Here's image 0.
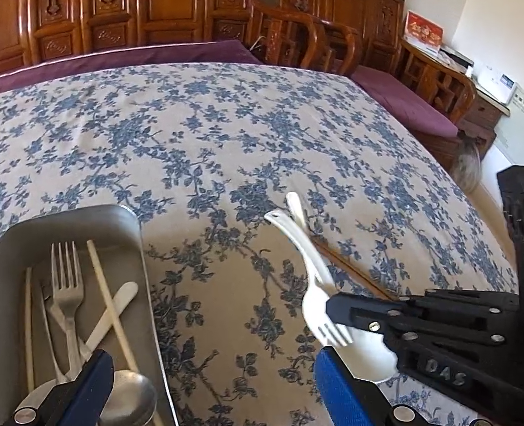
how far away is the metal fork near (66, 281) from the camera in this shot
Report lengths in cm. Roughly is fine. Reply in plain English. Around 21 cm.
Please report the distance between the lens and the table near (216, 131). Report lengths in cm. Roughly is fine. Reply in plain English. Maybe 42 cm.
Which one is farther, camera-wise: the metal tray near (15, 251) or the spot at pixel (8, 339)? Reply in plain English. The metal tray near (15, 251) is farther.
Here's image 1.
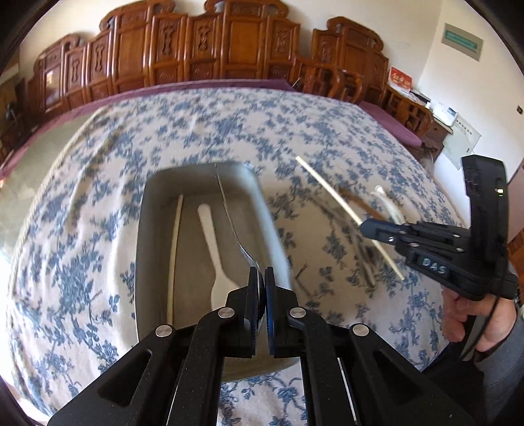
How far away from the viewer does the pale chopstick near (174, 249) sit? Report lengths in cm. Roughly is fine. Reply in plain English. It's roughly 20 cm from the lens.
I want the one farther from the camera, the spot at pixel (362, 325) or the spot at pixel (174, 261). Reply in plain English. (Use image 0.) The spot at pixel (174, 261), by depth.
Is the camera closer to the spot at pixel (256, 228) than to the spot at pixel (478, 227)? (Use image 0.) yes
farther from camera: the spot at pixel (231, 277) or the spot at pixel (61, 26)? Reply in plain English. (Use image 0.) The spot at pixel (61, 26) is further.
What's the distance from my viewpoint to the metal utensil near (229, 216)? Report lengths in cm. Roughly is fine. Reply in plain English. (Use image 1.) Roughly 24 cm from the viewpoint.
